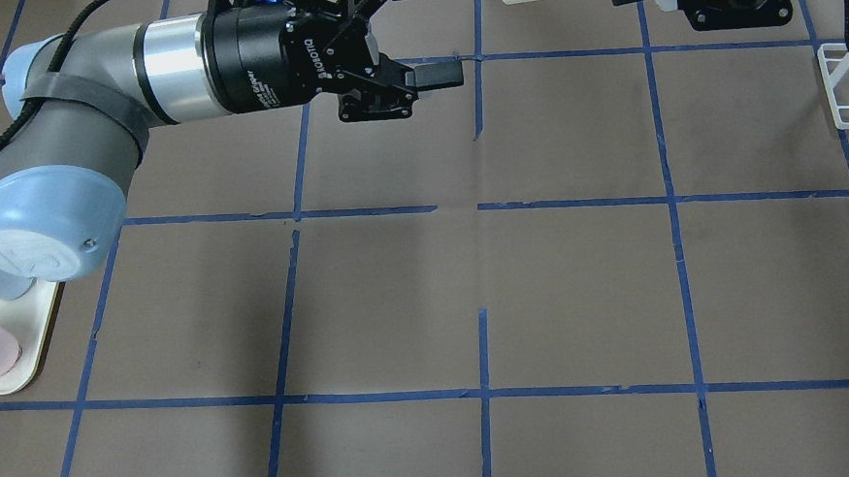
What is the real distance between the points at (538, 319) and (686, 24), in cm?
49.6
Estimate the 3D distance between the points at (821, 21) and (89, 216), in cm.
97.3
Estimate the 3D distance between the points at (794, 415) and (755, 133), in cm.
36.5
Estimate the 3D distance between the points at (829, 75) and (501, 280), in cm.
52.9
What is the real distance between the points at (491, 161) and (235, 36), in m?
0.489
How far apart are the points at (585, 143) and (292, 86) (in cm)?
51.7
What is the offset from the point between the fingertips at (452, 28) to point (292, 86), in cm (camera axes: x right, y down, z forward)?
-11.3, 4.5, -1.3
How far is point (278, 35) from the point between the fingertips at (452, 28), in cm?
12.2
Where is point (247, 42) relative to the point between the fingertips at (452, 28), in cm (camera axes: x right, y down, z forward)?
-13.9, 1.7, -2.9
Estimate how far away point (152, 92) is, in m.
0.474
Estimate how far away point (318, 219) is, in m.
0.894
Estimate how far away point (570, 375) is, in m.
0.790
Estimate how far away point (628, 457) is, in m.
0.748
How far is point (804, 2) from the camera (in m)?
0.991
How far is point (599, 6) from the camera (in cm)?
100.6
